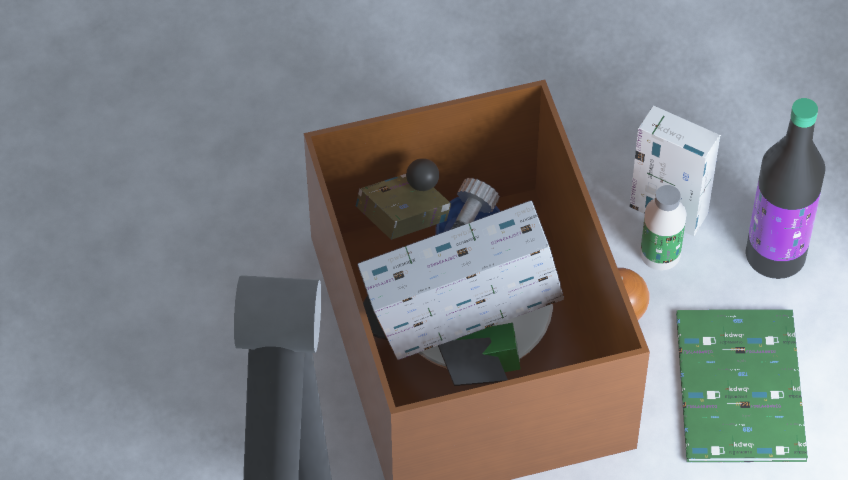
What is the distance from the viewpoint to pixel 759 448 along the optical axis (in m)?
2.986

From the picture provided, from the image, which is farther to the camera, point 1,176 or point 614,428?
point 1,176

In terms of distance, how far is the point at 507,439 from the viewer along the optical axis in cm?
289.2

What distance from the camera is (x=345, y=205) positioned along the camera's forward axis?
3122 mm

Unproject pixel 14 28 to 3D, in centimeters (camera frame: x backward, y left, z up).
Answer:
(-336.2, 54.7, 28.3)

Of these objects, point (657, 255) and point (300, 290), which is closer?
point (300, 290)

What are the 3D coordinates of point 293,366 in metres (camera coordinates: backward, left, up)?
(-2.272, 0.118, -0.114)

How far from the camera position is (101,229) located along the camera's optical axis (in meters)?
3.179

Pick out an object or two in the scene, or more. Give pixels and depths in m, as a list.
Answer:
- box (401, 206): 3.010 m
- tile (471, 362): 2.953 m

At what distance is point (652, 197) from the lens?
3151 mm

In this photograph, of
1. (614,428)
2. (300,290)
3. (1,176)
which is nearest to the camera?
(300,290)

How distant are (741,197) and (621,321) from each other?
15.28 inches

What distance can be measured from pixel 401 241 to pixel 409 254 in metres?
0.322

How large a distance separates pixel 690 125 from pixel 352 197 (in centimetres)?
42.5

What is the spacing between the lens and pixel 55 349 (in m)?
3.079

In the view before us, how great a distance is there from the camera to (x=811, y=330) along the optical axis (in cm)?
309.0

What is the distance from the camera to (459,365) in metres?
2.945

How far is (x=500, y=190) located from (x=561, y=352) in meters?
0.243
